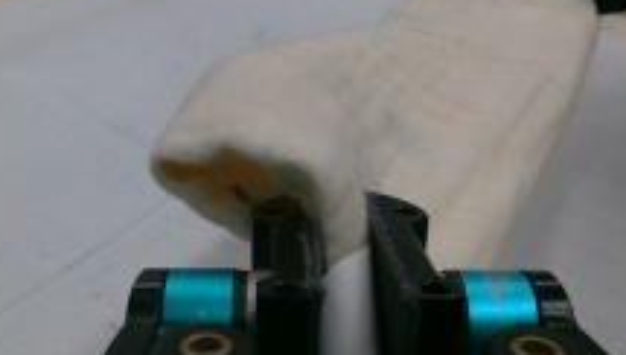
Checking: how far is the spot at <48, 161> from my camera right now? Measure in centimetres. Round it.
28 centimeters.
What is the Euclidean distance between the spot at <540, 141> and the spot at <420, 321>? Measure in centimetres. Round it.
15 centimeters.
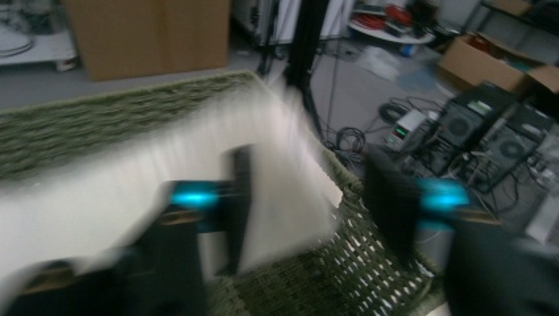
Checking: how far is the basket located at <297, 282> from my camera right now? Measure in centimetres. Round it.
27 centimeters.
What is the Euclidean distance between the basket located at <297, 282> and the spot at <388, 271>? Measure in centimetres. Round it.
9 centimeters.
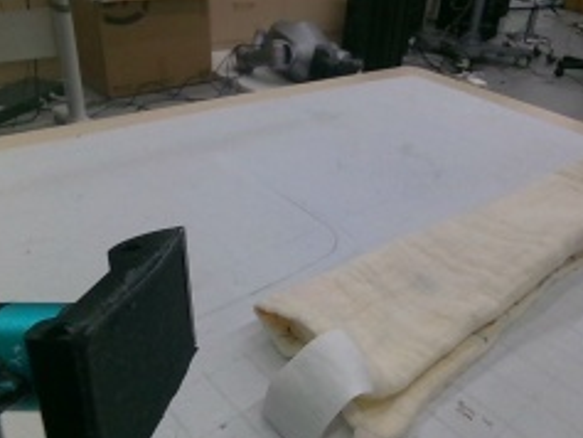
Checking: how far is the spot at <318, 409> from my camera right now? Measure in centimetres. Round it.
18 centimeters.
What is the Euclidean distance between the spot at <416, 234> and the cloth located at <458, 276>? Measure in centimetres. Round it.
4 centimeters.
